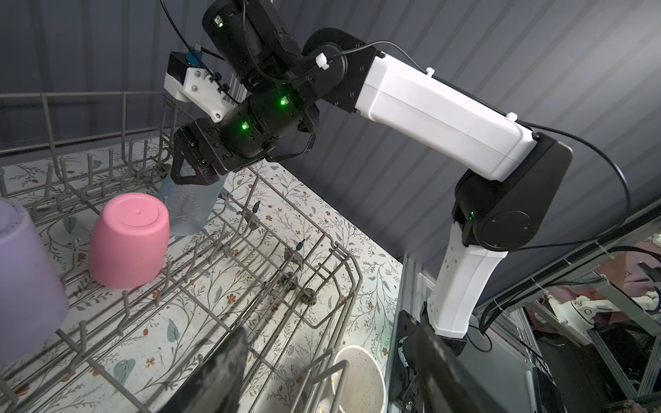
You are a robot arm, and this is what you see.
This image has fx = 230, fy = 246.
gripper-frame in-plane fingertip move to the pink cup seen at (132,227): 21.4 centimeters left; 4.4 centimeters down
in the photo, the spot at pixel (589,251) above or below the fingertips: above
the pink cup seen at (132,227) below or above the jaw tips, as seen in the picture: above
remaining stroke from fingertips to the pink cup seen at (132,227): 15.7 centimeters
